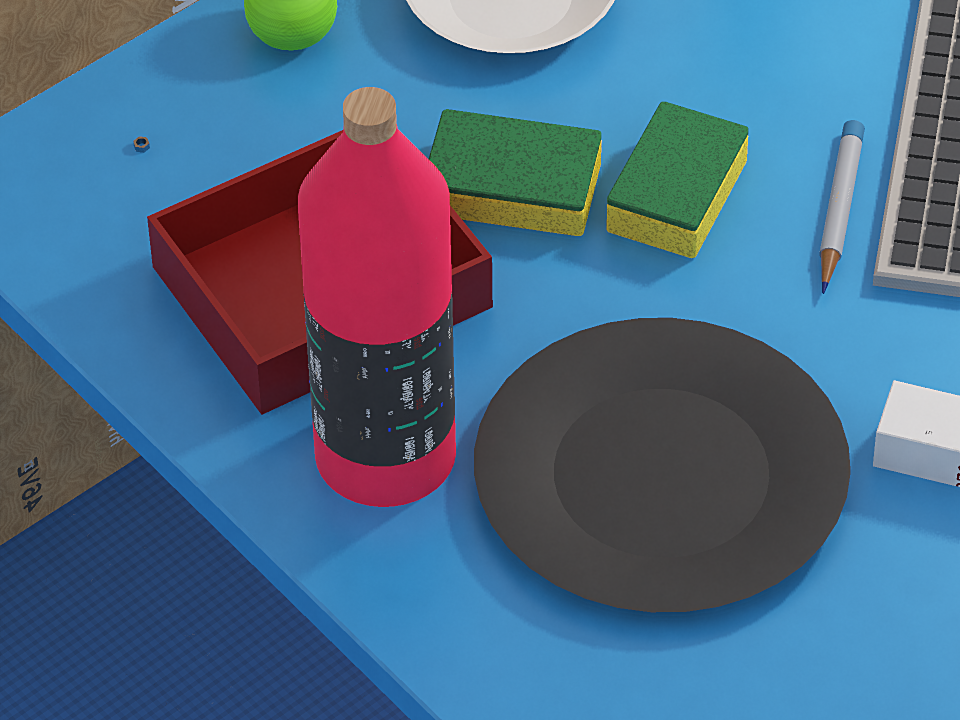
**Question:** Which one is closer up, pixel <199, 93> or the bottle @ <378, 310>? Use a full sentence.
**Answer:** Depth-wise, of pixel <199, 93> and the bottle @ <378, 310>, the nearer is the bottle @ <378, 310>.

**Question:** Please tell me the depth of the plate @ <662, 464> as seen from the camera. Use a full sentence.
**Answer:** Along the camera's viewing axis, the plate @ <662, 464> is 2.48 m out.

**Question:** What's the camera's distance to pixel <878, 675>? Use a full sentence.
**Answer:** Relative to the camera, pixel <878, 675> sits at a depth of 2.38 m.

